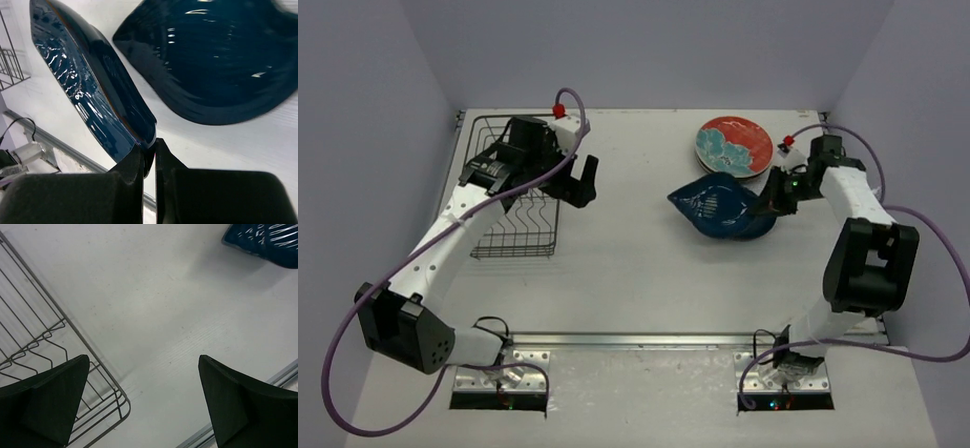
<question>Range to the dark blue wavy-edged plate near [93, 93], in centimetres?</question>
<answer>Depth: 12.7 centimetres.</answer>
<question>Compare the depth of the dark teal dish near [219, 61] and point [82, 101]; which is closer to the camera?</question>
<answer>Point [82, 101] is closer.</answer>
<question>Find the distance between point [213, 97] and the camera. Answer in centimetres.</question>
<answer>Roughly 20.4 centimetres.</answer>
